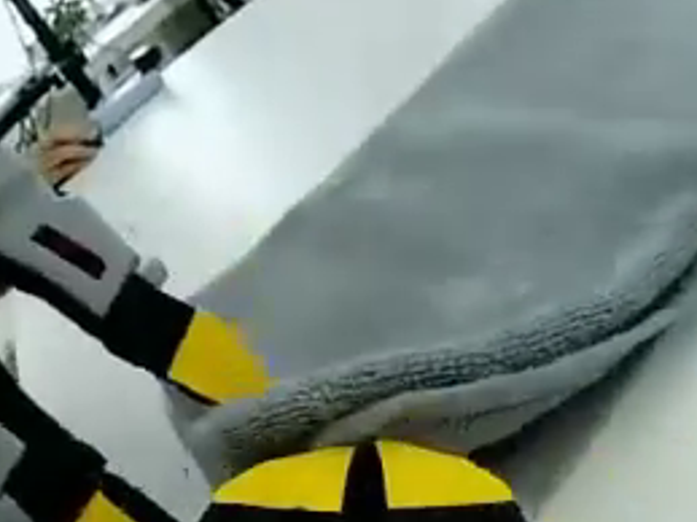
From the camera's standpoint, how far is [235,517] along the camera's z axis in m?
0.081

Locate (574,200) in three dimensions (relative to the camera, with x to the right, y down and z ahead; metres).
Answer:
(0.076, -0.019, 0.180)

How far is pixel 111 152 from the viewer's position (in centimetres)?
62.5

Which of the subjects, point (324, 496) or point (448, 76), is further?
point (448, 76)

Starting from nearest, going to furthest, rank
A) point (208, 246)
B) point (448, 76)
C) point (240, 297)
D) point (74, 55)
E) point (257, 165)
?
1. point (240, 297)
2. point (448, 76)
3. point (208, 246)
4. point (257, 165)
5. point (74, 55)

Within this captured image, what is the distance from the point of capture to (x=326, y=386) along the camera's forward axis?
5.15 inches

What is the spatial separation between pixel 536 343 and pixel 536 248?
43mm

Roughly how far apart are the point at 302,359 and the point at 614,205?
0.381 feet

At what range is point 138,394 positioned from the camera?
0.870 feet

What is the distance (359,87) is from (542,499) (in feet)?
1.002

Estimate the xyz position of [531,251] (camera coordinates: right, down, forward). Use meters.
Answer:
(0.059, -0.002, 0.177)

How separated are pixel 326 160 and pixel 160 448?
18.5cm

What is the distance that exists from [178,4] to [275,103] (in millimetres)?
1924

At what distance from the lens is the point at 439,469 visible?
99 millimetres

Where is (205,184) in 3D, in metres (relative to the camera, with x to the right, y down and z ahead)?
(-0.103, -0.054, 0.400)

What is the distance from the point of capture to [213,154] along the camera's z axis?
433 mm

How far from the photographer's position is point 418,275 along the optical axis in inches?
7.69

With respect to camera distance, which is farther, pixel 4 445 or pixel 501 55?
pixel 501 55

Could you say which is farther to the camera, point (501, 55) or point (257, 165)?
point (257, 165)

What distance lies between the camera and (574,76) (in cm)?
21.6

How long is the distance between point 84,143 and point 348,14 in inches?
14.61

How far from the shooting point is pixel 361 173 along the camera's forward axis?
24.3cm

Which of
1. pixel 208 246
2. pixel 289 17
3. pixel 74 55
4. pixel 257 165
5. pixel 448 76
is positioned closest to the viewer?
pixel 448 76
